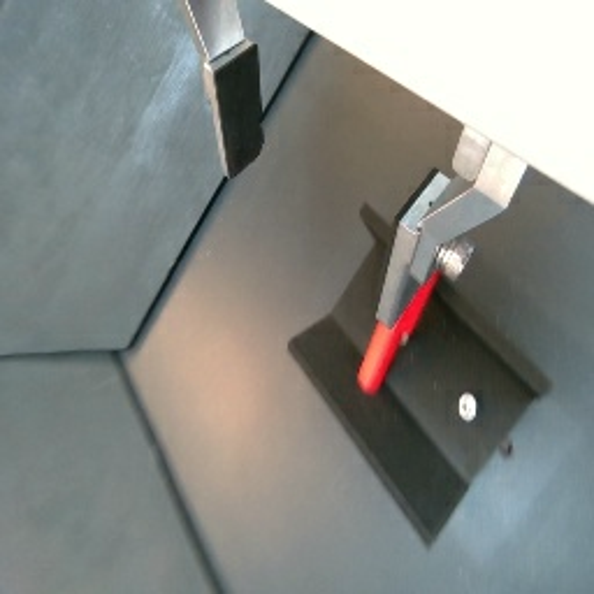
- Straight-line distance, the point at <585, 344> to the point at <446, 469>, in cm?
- About 9.3 centimetres.
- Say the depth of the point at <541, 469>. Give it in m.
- About 0.200 metres.
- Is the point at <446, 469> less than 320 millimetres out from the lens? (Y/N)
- Y.
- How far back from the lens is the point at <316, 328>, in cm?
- About 25.5 centimetres.
